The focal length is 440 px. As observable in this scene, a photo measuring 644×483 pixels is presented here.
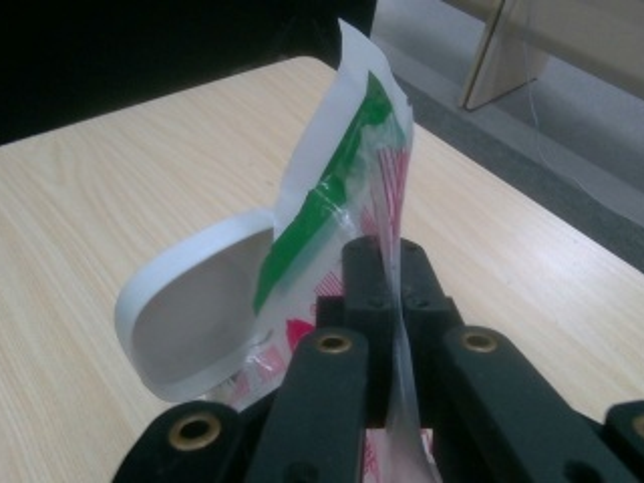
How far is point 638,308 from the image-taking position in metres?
0.366

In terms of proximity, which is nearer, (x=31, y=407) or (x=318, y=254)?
(x=318, y=254)

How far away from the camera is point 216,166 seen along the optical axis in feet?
1.422

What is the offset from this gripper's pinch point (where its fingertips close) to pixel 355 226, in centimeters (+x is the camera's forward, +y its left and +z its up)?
(0.9, 0.3, 1.1)

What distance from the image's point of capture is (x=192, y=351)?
0.167m

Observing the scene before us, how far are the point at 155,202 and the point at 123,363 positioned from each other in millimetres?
152

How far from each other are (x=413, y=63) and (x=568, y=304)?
185.3cm

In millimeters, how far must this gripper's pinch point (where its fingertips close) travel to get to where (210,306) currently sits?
71

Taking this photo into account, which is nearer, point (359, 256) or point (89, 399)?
point (359, 256)

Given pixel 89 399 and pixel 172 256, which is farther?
pixel 89 399

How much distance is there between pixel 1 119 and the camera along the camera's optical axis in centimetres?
61.3

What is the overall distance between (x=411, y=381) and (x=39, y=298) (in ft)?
1.089

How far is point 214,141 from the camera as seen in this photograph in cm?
45.7

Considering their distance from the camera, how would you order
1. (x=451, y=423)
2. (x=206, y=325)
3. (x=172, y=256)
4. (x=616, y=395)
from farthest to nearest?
(x=616, y=395)
(x=206, y=325)
(x=172, y=256)
(x=451, y=423)

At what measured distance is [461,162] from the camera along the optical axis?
18.66 inches

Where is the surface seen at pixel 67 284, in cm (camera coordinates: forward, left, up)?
(33.2, 19.0, -3.2)

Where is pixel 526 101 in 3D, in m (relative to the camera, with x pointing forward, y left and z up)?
(1.865, -0.890, 0.609)

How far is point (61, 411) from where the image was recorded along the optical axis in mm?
273

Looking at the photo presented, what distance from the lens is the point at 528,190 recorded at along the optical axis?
1.483 m

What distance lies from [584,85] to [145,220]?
227.2 centimetres

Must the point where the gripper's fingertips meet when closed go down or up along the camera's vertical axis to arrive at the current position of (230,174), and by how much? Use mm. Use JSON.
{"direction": "up", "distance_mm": 72}

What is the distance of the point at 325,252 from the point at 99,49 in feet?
2.242

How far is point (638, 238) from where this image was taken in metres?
1.379

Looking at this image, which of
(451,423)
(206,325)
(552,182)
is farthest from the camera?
(552,182)

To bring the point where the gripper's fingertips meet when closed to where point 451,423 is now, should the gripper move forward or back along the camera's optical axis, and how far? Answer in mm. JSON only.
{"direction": "back", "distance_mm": 47}

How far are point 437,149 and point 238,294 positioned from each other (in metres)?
0.377

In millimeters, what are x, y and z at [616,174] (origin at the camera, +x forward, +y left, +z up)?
(1595, -1108, 254)
